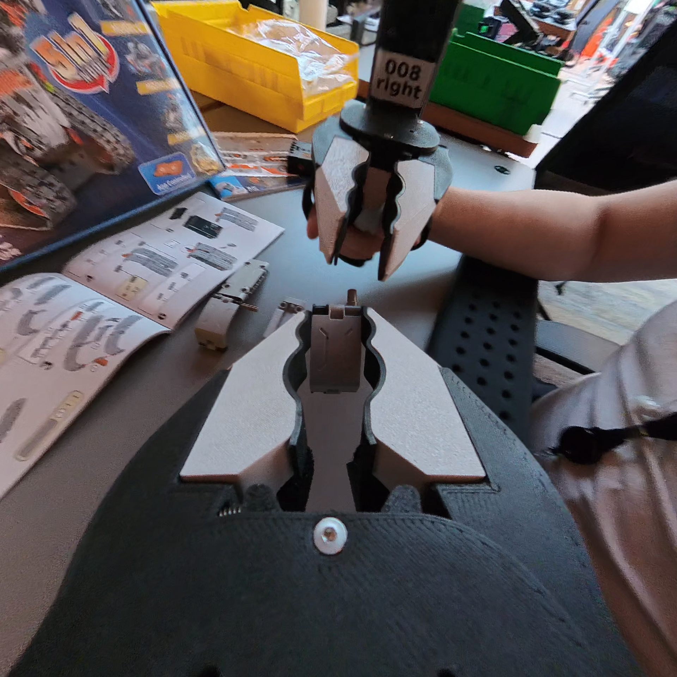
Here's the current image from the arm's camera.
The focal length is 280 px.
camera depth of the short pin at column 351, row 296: 0.15 m.
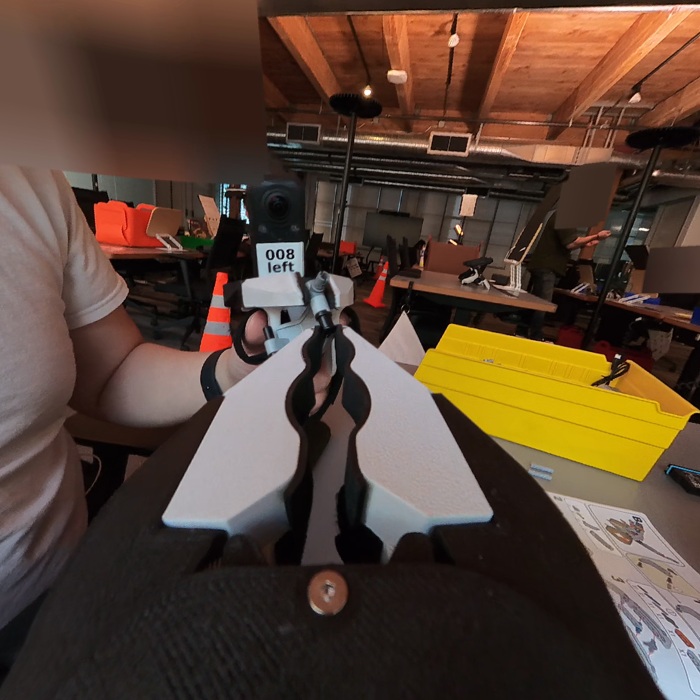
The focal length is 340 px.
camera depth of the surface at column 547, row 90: 5.05 m.
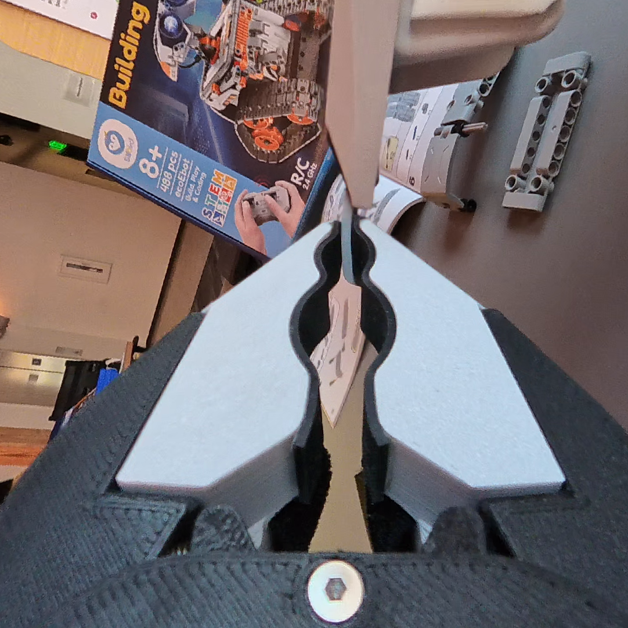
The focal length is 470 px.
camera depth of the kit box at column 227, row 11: 0.36 m.
